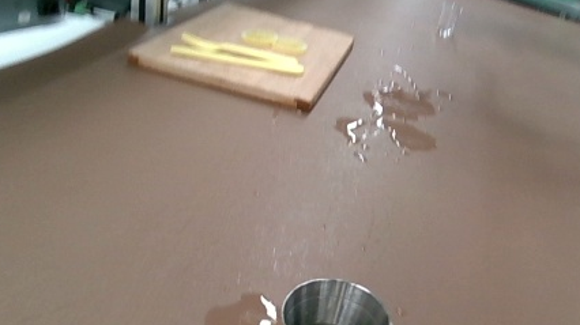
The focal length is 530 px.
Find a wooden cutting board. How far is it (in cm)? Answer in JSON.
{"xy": [222, 23], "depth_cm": 83.0}
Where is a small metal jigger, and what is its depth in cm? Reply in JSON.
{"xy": [338, 324], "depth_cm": 24.7}
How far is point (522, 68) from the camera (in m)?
1.084
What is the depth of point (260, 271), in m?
0.405
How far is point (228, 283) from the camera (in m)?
0.386
